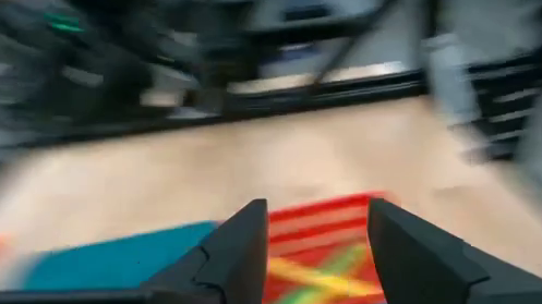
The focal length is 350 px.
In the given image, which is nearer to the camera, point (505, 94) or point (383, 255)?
point (383, 255)

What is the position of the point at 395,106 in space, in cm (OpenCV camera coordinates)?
(21.6, -7.9, 60.4)

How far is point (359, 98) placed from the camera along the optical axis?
621 millimetres

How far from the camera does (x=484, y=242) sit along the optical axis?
347mm

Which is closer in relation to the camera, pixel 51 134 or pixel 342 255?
pixel 342 255

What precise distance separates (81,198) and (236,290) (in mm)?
494

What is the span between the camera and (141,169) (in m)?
0.54

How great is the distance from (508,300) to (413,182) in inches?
16.24

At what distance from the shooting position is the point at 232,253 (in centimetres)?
7.1

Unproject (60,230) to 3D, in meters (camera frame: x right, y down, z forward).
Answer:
(-0.259, 0.097, 0.441)

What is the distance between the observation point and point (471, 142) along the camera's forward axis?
48.9 centimetres

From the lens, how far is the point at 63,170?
0.56 metres

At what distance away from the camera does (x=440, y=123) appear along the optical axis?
1.771 feet

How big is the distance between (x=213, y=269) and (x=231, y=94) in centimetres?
59.3

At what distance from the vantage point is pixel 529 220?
361mm

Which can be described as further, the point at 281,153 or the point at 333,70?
the point at 333,70

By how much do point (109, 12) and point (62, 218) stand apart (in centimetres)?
30.1

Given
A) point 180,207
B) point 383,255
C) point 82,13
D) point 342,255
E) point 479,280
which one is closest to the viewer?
point 479,280

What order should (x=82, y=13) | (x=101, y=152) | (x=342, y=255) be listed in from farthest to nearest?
(x=101, y=152) → (x=342, y=255) → (x=82, y=13)

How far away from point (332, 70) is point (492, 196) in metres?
0.31

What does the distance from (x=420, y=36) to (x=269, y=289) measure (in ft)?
1.53

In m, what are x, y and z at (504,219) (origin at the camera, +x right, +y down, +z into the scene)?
(0.250, 0.072, 0.367)

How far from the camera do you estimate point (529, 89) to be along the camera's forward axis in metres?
0.62
